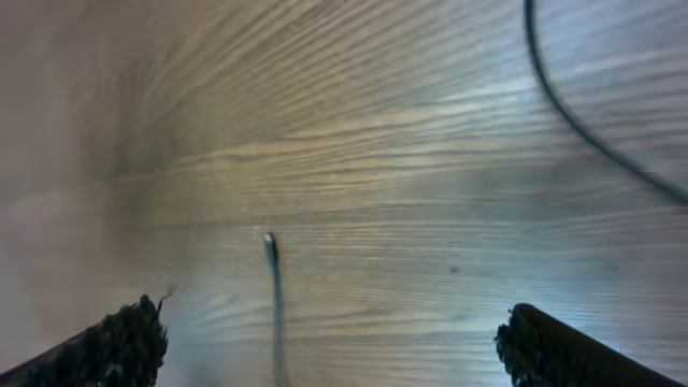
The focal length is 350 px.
In camera coordinates, pixel [169, 237] has a depth of 17.3 in.
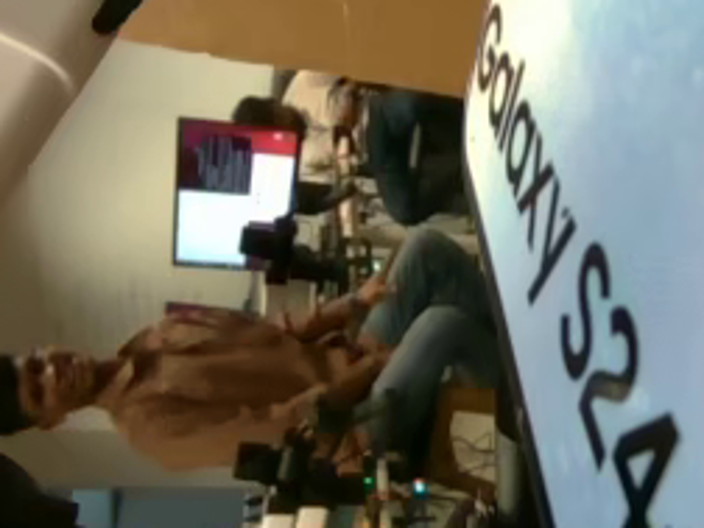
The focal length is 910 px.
In camera coordinates, pixel [314, 507] has a depth of 74.9 in.
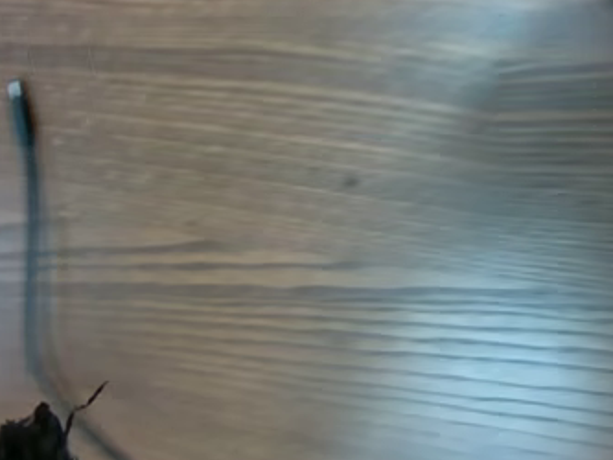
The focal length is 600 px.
In camera coordinates, pixel [264, 201] has a depth of 11.0 in.
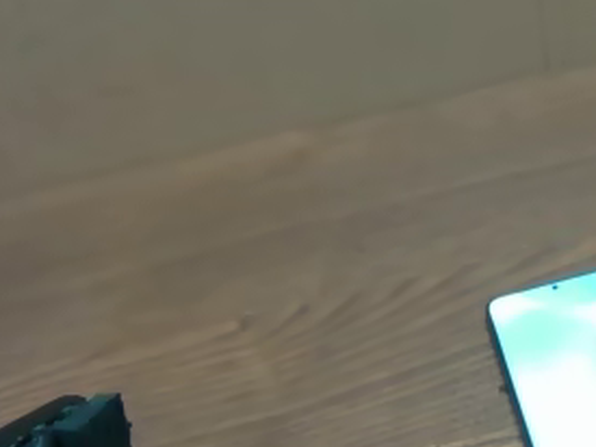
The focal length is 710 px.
In camera coordinates, pixel [139, 411] has a depth of 15.2 in.
